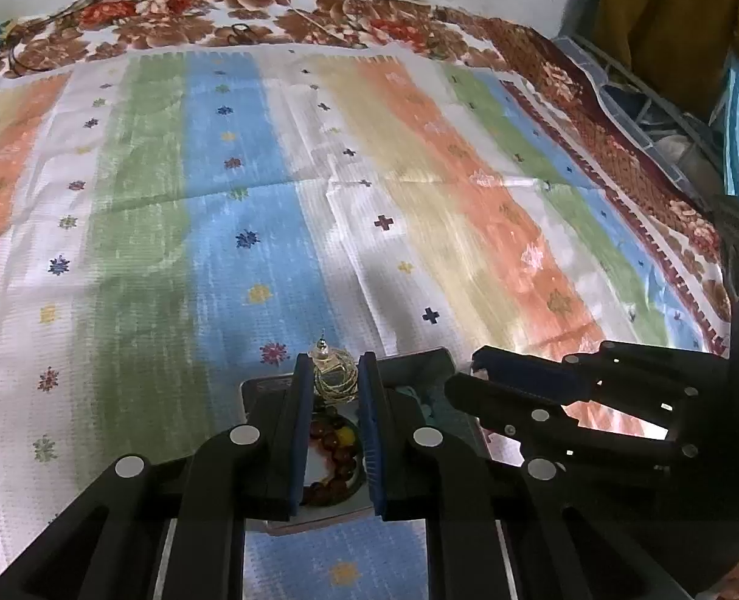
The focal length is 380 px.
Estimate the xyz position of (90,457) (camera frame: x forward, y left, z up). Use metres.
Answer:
(0.187, 0.186, -0.113)

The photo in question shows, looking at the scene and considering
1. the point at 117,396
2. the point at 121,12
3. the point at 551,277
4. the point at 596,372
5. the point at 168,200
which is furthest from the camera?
the point at 121,12

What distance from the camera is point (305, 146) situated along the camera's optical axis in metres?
0.422

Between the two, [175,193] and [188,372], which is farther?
[175,193]

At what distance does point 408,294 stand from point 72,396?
298mm

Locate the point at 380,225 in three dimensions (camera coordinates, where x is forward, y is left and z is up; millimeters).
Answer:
(381, -12, 77)

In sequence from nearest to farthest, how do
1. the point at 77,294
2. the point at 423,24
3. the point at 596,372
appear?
the point at 596,372 < the point at 77,294 < the point at 423,24

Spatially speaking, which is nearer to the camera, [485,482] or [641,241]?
[485,482]

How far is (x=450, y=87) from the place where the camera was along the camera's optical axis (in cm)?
65.2

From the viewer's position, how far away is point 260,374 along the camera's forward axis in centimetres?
26.9

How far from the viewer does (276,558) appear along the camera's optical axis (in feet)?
0.642

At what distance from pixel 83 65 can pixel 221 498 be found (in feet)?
2.446

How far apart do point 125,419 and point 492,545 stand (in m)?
0.253

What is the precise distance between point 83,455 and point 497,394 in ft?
0.850

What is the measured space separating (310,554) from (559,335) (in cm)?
32.6

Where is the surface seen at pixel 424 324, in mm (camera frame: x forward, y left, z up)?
(330, -49, -22)

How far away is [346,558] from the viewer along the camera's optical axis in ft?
0.681

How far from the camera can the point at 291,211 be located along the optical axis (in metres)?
0.360

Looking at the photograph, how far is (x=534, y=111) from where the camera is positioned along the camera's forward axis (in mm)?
756

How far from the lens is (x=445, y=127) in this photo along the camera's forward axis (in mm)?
555

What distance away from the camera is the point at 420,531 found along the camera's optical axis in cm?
23.0

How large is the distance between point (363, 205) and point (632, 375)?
31.6cm

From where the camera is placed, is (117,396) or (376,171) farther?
(376,171)
